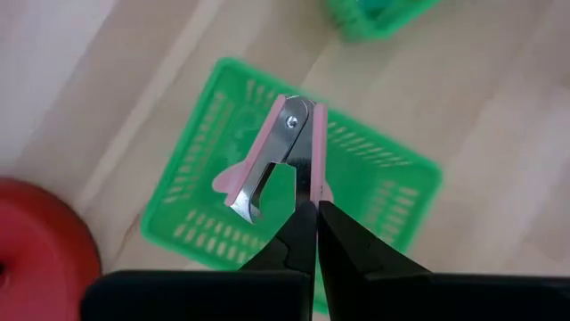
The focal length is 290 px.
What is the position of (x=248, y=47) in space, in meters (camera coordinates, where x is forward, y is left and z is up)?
(0.216, 0.029, 0.087)

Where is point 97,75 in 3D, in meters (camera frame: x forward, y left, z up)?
(0.209, 0.139, 0.064)

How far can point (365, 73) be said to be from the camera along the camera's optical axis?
0.23 meters

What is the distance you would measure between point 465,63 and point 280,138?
0.20 m

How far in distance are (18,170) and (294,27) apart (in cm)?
22.7

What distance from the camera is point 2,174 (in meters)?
0.20

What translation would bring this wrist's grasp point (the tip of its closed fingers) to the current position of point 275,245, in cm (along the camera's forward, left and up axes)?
(-4.0, 1.3, -0.1)

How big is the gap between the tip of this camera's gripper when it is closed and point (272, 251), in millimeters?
46

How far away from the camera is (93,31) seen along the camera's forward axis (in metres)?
0.21

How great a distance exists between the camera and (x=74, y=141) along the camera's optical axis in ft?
0.68

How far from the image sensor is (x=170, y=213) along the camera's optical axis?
7.38 inches

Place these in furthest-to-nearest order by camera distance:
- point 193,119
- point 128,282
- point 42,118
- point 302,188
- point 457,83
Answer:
point 457,83 → point 42,118 → point 193,119 → point 302,188 → point 128,282

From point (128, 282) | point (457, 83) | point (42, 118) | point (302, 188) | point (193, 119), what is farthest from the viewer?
point (457, 83)

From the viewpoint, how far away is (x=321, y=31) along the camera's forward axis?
222 millimetres

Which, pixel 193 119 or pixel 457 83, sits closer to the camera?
pixel 193 119

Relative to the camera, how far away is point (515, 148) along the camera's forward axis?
0.25 metres

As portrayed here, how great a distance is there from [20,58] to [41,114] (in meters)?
0.04

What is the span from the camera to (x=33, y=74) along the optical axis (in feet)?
0.67

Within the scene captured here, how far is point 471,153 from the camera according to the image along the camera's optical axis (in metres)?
0.24

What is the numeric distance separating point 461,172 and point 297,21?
0.18 m

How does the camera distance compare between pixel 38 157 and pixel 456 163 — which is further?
pixel 456 163

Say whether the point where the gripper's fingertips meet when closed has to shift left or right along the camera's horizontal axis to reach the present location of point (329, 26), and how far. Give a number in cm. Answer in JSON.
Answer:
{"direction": "right", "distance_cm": 2.3}

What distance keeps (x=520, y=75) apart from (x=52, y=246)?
1.245ft

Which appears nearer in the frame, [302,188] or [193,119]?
[302,188]

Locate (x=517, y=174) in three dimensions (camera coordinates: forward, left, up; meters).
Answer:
(0.250, -0.202, -0.010)

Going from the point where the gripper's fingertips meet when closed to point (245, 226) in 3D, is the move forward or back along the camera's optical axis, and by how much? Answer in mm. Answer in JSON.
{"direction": "forward", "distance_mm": 114}

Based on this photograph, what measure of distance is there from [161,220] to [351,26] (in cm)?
17.5
